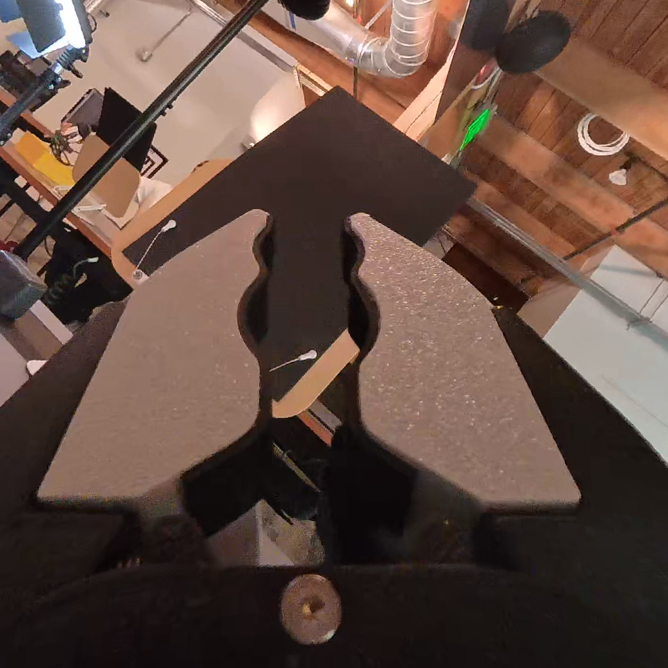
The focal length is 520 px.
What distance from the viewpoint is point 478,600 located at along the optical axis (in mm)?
57

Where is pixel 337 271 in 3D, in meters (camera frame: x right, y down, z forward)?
(0.002, -0.090, 0.689)

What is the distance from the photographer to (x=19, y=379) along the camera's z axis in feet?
1.884

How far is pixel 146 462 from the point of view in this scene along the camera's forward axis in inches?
2.75

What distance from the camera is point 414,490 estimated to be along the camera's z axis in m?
0.072

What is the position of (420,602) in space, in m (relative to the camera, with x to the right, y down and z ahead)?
(0.008, 0.025, 0.056)

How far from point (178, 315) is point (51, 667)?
52 millimetres

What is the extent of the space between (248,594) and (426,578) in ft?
0.059

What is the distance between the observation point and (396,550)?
1.156 feet

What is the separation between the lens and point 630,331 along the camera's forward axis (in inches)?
189.12

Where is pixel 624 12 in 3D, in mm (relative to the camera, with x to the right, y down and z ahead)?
(1621, -1816, 2727)

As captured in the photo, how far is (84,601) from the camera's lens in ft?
0.177

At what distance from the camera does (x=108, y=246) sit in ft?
6.271

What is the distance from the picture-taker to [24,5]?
0.740 meters
